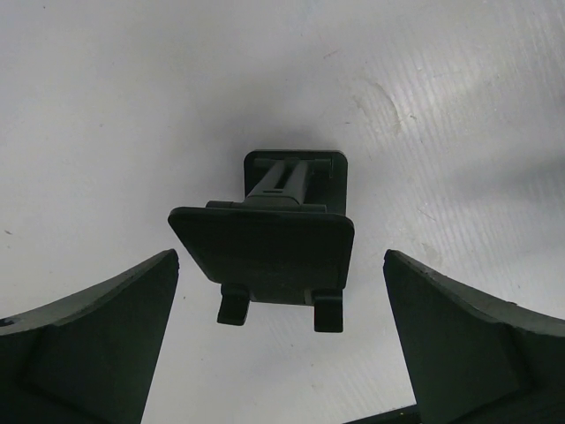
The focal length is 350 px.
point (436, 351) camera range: 3.9 in
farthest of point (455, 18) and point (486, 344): Point (455, 18)
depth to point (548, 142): 8.3 in
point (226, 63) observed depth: 9.0 in
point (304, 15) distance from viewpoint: 8.4 in
